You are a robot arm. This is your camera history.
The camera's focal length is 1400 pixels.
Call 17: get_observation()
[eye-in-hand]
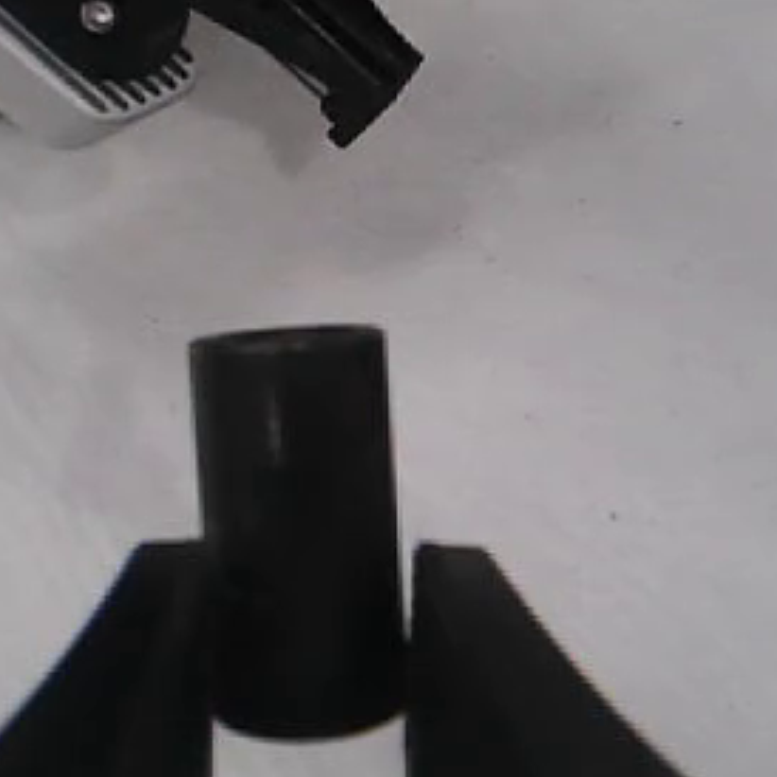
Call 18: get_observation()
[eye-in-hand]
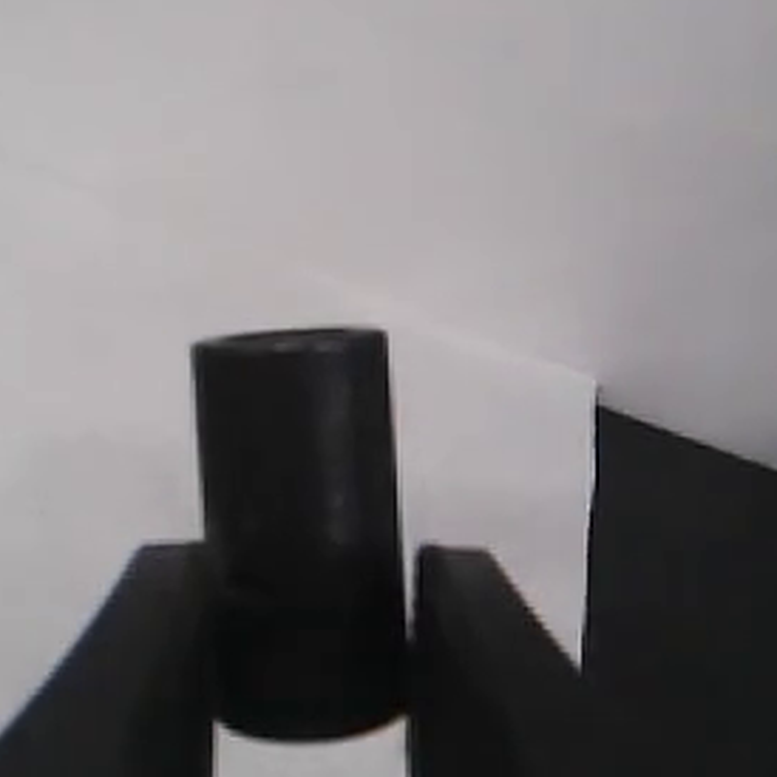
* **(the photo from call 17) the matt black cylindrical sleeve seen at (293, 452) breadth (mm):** 17
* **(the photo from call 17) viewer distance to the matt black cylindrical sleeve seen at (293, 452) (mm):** 117
